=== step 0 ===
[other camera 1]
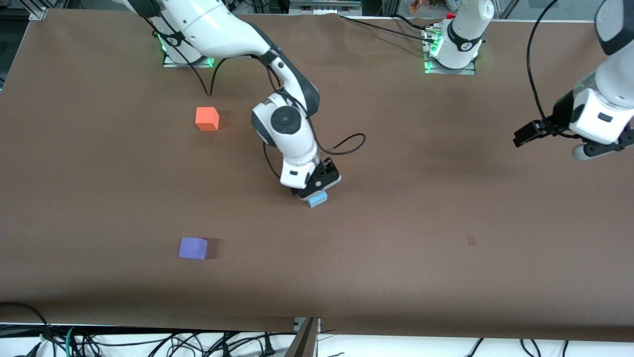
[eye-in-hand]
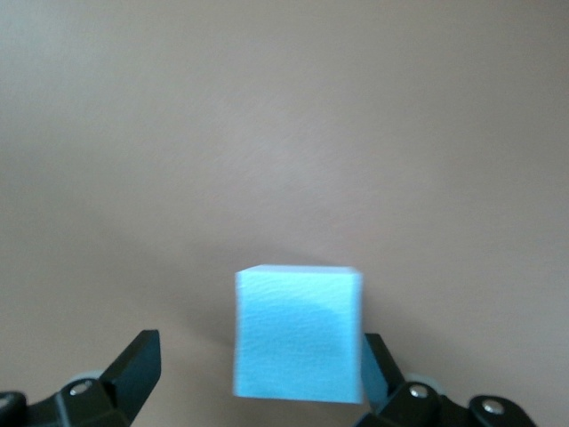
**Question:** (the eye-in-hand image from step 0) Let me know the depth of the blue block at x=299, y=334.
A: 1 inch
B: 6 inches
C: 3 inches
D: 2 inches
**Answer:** B

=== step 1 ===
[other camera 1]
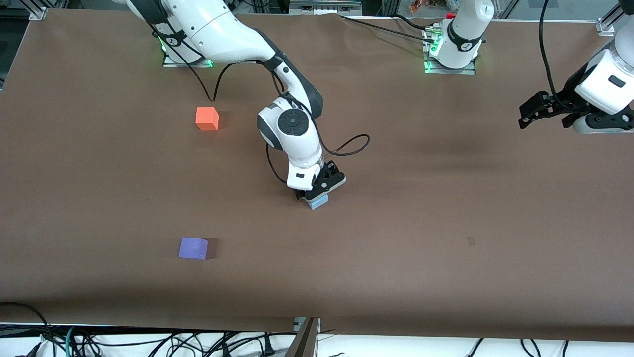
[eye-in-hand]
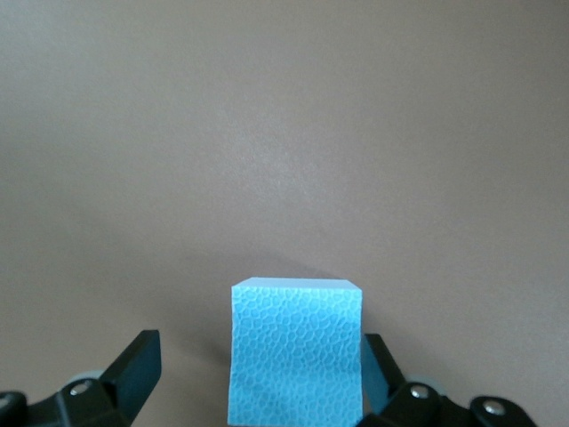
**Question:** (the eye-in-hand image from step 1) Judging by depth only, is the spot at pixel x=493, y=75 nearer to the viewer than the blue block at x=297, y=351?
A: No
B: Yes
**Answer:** A

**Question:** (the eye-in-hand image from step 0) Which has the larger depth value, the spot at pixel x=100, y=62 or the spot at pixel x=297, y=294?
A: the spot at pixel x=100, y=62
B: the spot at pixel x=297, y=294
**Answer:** A

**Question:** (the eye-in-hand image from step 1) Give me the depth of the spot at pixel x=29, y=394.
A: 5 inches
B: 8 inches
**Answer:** B

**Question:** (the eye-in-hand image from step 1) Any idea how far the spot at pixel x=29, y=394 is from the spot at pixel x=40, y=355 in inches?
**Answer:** 1 inch

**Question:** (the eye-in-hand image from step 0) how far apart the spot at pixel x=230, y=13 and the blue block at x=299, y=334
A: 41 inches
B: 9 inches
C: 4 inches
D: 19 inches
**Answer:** B

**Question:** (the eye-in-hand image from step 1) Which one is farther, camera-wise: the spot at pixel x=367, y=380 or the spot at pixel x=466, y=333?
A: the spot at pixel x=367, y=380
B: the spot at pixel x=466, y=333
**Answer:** B

